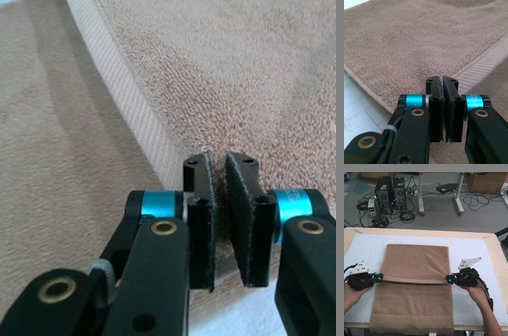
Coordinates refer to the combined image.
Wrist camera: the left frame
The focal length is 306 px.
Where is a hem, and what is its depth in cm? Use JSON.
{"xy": [121, 90], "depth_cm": 18.1}
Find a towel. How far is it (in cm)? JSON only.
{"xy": [322, 90], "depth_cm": 18.4}
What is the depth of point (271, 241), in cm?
8.0
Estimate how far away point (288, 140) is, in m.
0.167
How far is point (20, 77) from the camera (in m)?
0.254
